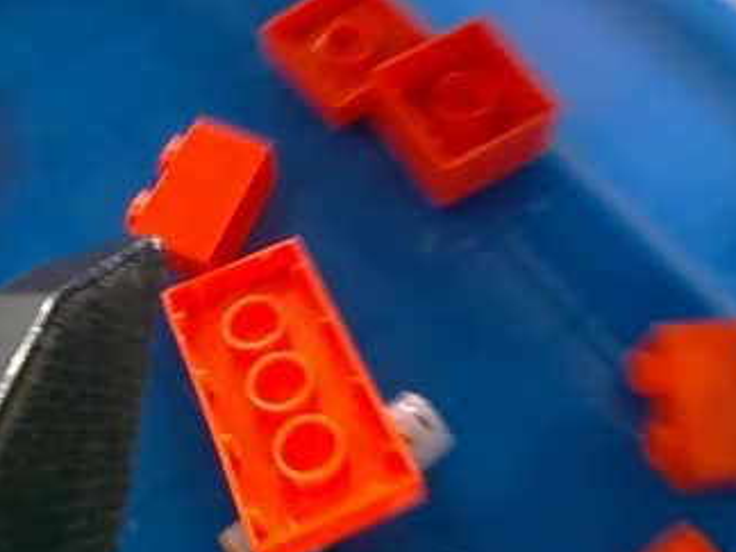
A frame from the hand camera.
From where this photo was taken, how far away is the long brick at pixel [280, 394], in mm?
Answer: 170 mm.
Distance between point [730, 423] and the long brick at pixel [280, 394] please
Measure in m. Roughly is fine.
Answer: 0.09 m.
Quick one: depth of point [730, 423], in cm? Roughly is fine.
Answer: 17 cm.
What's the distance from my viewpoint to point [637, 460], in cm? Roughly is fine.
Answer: 18 cm.
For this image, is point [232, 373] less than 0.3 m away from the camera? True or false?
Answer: True.
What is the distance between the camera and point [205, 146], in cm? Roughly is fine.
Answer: 20 cm.
